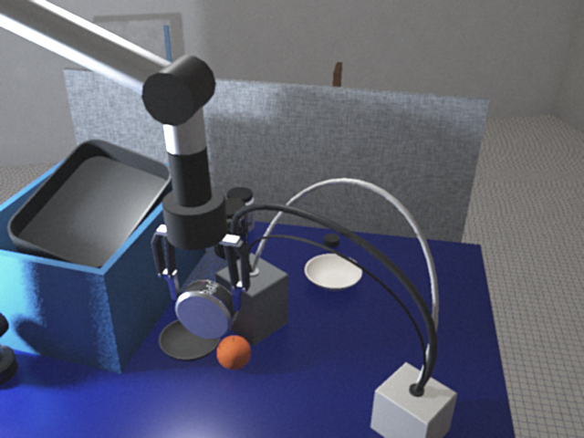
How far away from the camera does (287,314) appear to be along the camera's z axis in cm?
118.8

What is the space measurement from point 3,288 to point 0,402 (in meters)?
0.192

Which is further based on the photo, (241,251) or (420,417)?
(420,417)

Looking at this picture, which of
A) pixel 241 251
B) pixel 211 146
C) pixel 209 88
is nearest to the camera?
pixel 209 88

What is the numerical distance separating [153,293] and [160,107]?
1.890 ft

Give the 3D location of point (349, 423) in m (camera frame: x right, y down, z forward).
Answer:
(0.096, 0.338, 0.991)

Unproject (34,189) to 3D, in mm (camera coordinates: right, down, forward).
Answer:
(-520, -60, 1212)

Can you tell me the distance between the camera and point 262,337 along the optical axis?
3.775 ft

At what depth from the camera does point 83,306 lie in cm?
101.3

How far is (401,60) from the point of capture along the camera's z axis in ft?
12.538

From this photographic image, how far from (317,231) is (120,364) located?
0.605m

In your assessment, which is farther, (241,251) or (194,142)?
(241,251)

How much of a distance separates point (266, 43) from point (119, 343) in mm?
2785

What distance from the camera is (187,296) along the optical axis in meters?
0.829

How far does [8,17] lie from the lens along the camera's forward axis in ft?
2.201

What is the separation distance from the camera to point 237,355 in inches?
41.70

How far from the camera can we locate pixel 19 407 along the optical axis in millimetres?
1009
